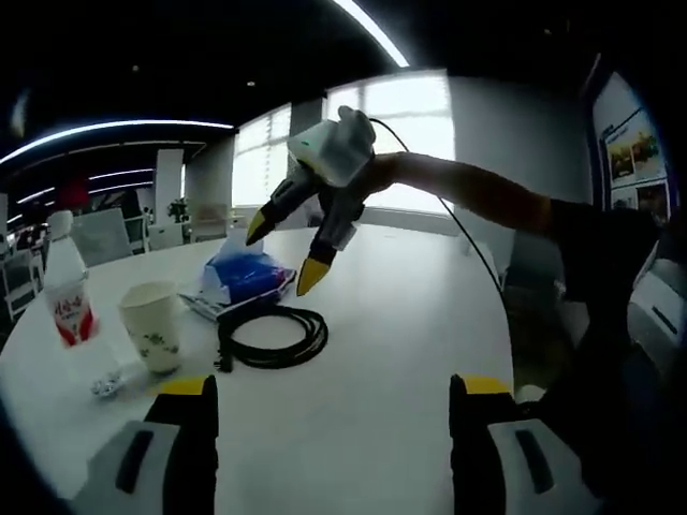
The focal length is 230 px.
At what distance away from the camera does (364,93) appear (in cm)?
227.3

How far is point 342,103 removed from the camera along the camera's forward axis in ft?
8.240

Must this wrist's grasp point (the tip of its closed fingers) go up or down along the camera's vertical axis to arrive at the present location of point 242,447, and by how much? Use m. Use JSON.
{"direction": "down", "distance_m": 0.079}

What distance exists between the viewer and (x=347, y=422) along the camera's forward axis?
0.152 metres

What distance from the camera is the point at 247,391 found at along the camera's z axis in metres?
0.175

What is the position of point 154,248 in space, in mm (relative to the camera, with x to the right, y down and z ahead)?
(-2259, -263, 2040)

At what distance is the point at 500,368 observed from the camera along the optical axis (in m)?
0.199

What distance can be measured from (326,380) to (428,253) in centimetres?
72.6

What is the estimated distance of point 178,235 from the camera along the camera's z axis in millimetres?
2456

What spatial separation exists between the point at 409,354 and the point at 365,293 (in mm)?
189

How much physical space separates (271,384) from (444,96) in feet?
8.952

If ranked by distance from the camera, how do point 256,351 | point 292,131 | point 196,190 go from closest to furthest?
point 256,351 → point 292,131 → point 196,190

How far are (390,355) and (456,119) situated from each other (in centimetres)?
241.8

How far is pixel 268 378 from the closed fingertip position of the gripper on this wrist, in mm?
113

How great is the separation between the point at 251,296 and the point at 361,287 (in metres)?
0.220

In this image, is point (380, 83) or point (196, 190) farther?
point (196, 190)

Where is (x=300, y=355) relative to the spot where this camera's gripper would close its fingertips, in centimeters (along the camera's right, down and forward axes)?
(-4.2, 4.2, 10.8)

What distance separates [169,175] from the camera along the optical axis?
4.087 metres

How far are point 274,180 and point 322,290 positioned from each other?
12.184ft

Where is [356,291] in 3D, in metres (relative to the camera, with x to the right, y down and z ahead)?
(0.030, 0.041, 0.434)

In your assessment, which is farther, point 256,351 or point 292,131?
point 292,131

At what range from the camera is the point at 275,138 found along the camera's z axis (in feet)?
11.219

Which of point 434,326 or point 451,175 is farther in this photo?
point 434,326

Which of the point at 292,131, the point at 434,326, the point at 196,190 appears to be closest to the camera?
the point at 434,326

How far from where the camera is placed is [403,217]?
232.3cm

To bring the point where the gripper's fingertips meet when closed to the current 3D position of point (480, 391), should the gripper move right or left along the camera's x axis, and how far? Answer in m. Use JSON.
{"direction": "right", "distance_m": 0.064}

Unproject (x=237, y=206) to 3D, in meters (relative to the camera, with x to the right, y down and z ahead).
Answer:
(-2.206, -1.357, 4.355)
